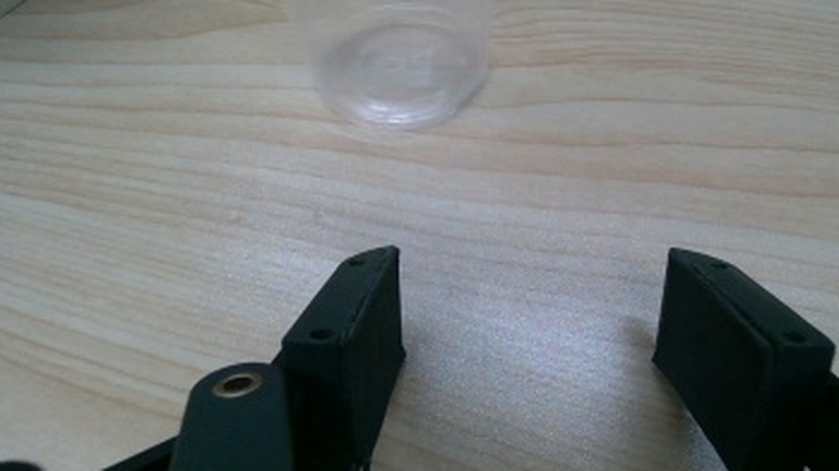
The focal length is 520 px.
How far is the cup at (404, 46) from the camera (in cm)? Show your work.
Physical size ~ 5.6 cm
Opposite edges: (304, 46), (489, 46)
Size in the image = 489 - 304 = 185 px
Depth = focal length * physical size / size in the image = 520 * 5.6 / 185 = 15.7 cm
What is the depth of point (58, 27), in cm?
16.3
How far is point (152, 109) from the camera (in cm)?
14.5
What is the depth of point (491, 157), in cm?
13.6
